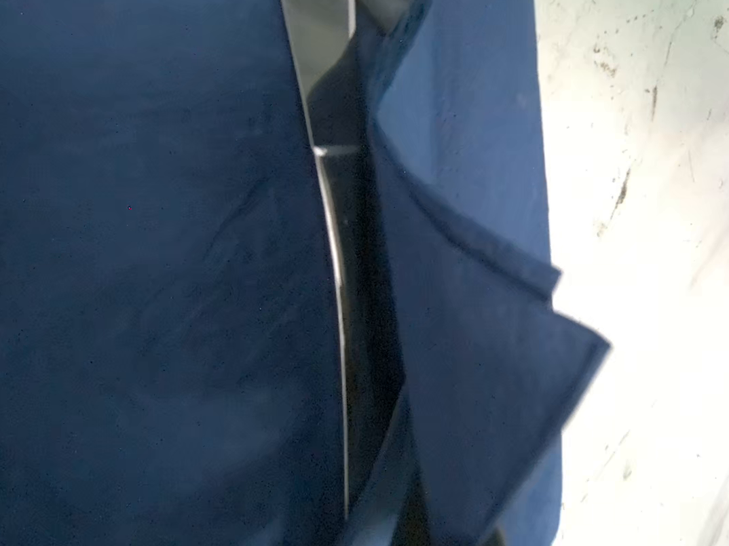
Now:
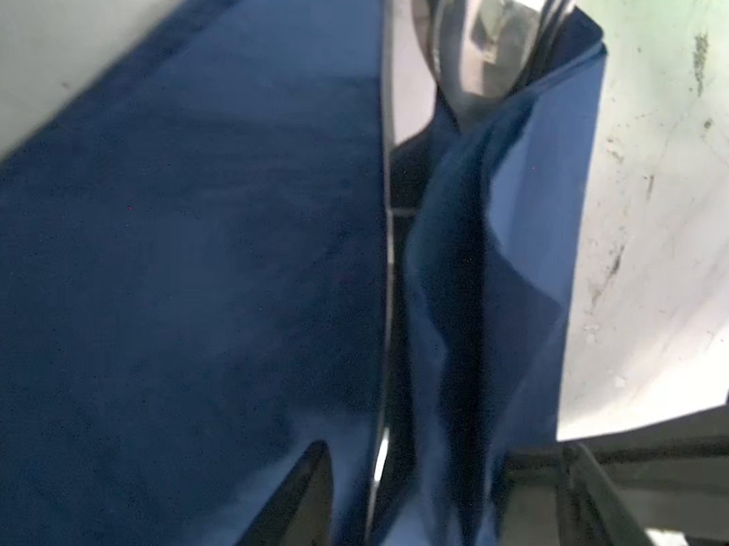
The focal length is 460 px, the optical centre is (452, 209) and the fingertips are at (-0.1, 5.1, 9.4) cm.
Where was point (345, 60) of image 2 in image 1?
out of view
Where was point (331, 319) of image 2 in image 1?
[259, 283]
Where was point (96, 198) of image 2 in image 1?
out of view
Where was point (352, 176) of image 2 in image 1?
[259, 112]
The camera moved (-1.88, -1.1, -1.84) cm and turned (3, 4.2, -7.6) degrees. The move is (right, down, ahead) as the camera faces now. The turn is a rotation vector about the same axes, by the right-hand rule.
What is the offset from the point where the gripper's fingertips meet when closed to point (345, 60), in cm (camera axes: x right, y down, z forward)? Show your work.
Match in image 1: out of view, so can't triangulate
Depth by eye ≈ 10.2 cm
Right of the camera ≈ -2.4 cm
Down from the camera ≈ -3.1 cm
Offset = (right, down, depth) - fingertips = (-2.4, -3.1, 10.2) - (-0.1, 5.1, 9.4) = (-2.3, -8.2, 0.8) cm
Between the fingers? no
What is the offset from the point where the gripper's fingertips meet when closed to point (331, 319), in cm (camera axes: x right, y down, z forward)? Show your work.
Match in image 1: (259, 283)
Lens distortion: small
Corrected for the turn = (259, 283) rotated by (-3, -4.2, 7.6) degrees = (206, 281)
Parallax in x = 206 - 331 = -125 px
Pixels from centre = 206 - 452 = -246 px
Depth = (focal length × move right - pixels from centre × move ahead) / parallax = (460 × (-1.88) - (-246) × (-1.84)) / (-125) = (-864.8 - 452.64) / (-125) = -1317.44 / (-125) = 10.5 cm
Right of the camera = (x - centre x) × depth / focal length = (331 - 452) × 10.5 / 460 = -2.8 cm
Down from the camera = (y - centre y) × depth / focal length = (319 - 209) × 10.5 / 460 = 2.5 cm
Offset = (right, down, depth) - fingertips = (-2.8, 2.5, 10.5) - (-0.1, 5.1, 9.4) = (-2.7, -2.6, 1.1) cm
Between the fingers? no
